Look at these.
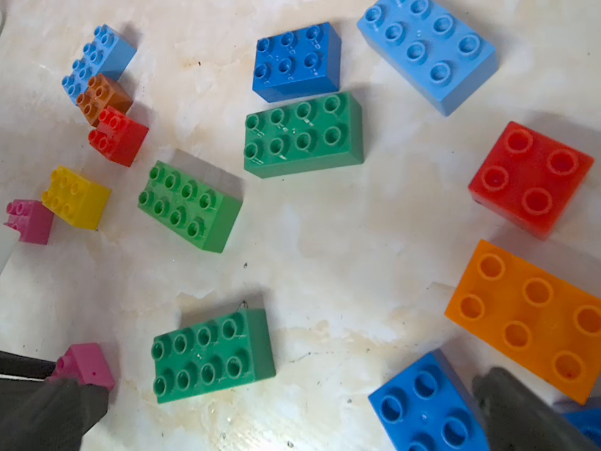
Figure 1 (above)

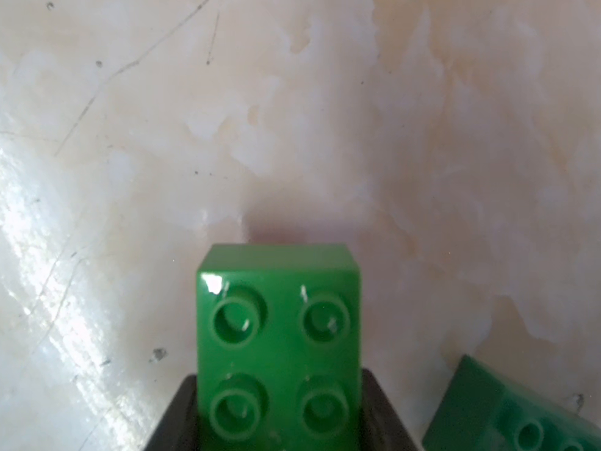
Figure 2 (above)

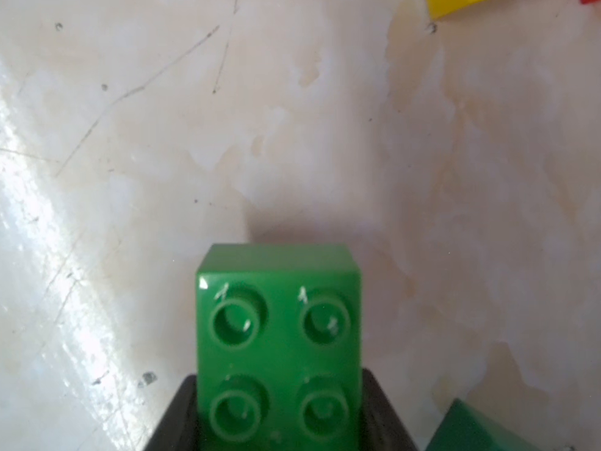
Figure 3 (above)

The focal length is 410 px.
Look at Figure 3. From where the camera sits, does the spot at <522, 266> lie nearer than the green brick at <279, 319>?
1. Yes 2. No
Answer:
2. No
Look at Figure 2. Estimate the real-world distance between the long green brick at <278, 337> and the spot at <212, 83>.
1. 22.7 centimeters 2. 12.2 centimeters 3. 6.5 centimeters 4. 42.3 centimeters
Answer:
3. 6.5 centimeters
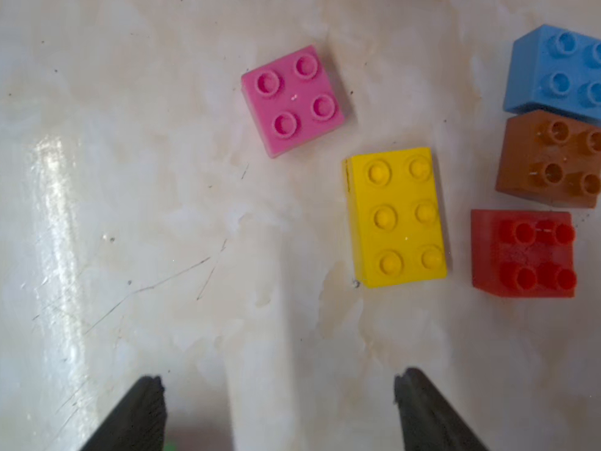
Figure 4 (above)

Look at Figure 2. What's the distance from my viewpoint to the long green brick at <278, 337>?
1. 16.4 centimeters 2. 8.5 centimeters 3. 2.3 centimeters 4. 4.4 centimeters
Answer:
2. 8.5 centimeters
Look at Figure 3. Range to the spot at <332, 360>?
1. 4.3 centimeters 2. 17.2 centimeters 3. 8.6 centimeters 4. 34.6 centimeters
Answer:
3. 8.6 centimeters
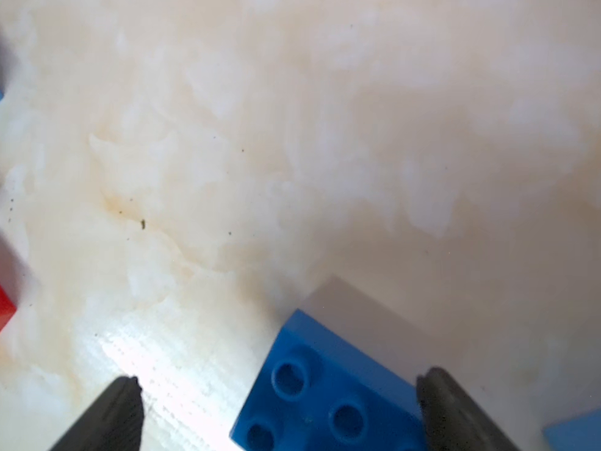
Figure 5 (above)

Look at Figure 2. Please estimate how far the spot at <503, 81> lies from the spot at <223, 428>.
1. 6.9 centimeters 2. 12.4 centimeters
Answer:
2. 12.4 centimeters
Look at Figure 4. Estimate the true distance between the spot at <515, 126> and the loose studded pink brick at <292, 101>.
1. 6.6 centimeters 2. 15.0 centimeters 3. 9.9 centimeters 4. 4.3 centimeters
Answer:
3. 9.9 centimeters
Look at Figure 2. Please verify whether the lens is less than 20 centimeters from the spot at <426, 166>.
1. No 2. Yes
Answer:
2. Yes
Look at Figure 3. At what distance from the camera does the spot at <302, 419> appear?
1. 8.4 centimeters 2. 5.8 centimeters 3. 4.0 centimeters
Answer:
1. 8.4 centimeters
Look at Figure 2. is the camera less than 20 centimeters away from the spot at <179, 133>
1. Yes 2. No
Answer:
1. Yes
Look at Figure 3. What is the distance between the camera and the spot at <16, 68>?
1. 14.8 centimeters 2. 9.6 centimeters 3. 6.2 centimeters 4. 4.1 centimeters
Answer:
2. 9.6 centimeters
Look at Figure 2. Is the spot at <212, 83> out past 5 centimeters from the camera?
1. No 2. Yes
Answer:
2. Yes
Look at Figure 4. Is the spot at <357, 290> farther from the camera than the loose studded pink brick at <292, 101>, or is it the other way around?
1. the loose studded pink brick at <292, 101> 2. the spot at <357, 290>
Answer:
2. the spot at <357, 290>
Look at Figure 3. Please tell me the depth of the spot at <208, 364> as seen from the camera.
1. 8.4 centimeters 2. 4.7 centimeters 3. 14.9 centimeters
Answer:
1. 8.4 centimeters
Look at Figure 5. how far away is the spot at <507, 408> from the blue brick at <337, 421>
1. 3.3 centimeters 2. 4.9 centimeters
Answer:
2. 4.9 centimeters
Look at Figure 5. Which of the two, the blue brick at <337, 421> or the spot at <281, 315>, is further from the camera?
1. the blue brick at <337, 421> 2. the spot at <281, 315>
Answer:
2. the spot at <281, 315>
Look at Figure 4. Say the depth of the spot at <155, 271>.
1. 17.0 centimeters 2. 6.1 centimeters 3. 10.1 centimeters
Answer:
1. 17.0 centimeters
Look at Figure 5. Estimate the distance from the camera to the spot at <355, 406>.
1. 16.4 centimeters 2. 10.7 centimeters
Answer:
2. 10.7 centimeters
